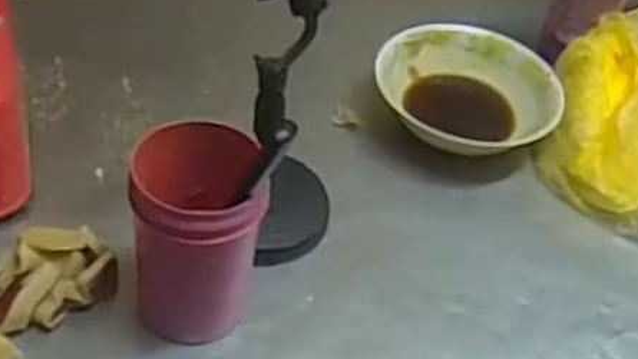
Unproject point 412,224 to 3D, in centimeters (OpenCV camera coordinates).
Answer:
(7.7, 3.7, 75.9)

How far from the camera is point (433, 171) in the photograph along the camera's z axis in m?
0.807

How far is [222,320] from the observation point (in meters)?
0.642

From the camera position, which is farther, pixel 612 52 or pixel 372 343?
pixel 612 52

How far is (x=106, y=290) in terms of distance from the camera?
0.668 meters

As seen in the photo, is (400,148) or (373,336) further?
(400,148)

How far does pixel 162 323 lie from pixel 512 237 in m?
0.299

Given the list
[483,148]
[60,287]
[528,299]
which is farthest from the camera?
[483,148]

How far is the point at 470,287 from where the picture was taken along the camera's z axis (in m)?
0.721

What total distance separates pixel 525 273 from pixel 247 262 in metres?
0.240

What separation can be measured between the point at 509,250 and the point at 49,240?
361 mm

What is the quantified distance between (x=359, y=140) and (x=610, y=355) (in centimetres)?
27.9

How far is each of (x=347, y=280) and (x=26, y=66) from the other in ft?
1.181

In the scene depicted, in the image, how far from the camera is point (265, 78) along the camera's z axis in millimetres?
653

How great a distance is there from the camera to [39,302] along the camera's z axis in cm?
63.4

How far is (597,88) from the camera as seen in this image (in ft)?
2.605

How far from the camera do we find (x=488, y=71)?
0.867 metres

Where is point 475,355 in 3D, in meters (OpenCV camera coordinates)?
(0.114, 0.128, 0.675)

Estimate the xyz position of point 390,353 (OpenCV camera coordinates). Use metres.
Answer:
(0.052, 0.126, 0.669)

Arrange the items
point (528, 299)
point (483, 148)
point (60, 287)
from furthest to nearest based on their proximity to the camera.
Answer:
point (483, 148) → point (528, 299) → point (60, 287)

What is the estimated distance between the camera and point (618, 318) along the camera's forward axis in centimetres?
71.6

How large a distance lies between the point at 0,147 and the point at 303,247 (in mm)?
238

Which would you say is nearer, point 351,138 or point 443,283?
point 443,283
